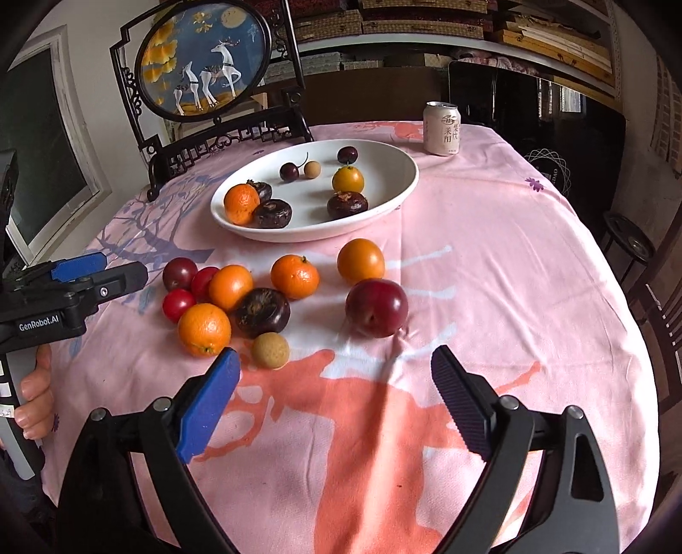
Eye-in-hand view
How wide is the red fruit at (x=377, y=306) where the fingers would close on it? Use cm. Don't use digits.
Four centimetres.
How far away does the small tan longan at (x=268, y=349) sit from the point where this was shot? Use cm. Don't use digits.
Sixteen centimetres.
